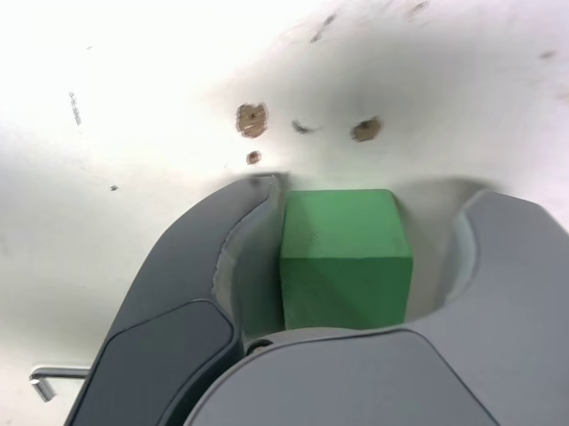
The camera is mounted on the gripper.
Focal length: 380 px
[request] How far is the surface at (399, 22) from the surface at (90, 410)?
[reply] About 12.2 cm.
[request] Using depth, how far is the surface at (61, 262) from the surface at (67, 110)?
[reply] About 7.8 cm.
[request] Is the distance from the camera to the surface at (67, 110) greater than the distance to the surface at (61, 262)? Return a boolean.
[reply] False
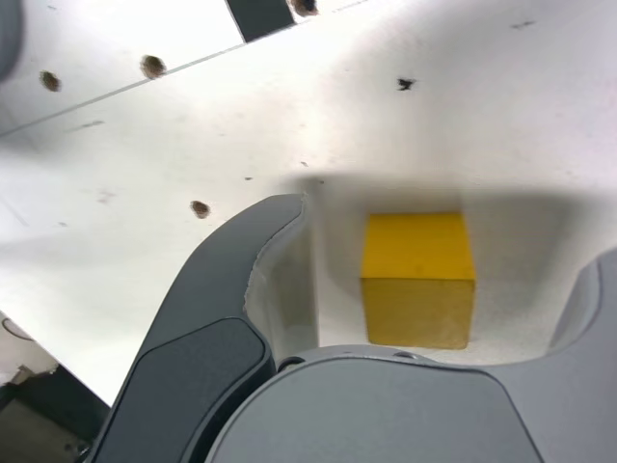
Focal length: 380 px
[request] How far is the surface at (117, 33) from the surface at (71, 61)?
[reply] About 2.7 cm.
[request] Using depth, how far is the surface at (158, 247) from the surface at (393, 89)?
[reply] About 14.9 cm.
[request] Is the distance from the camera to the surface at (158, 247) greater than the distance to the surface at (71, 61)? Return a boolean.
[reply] True
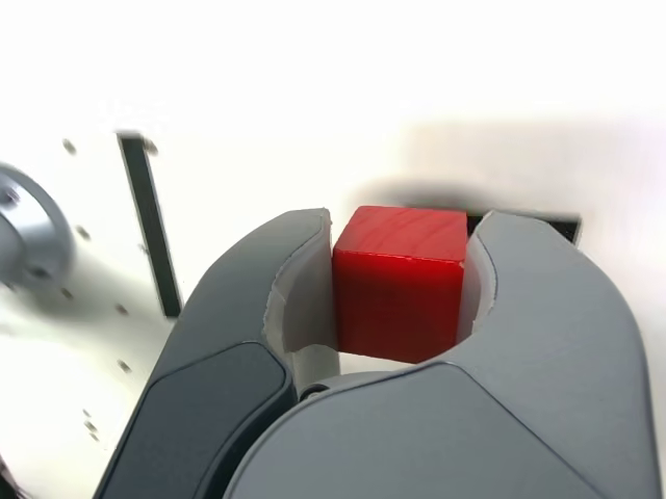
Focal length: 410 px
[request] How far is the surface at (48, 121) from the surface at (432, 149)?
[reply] About 25.5 cm.
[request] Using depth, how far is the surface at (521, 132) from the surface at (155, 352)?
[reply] About 32.7 cm.
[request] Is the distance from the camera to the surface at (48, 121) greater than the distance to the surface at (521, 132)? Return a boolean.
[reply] True
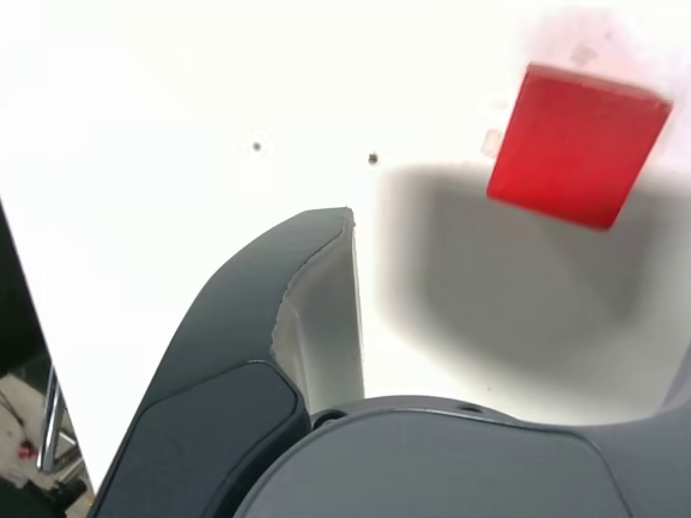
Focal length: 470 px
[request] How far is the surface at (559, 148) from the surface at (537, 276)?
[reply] About 6.5 cm.
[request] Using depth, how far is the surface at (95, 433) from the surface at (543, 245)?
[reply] About 38.9 cm.
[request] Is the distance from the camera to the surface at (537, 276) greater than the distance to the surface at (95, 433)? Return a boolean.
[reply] False
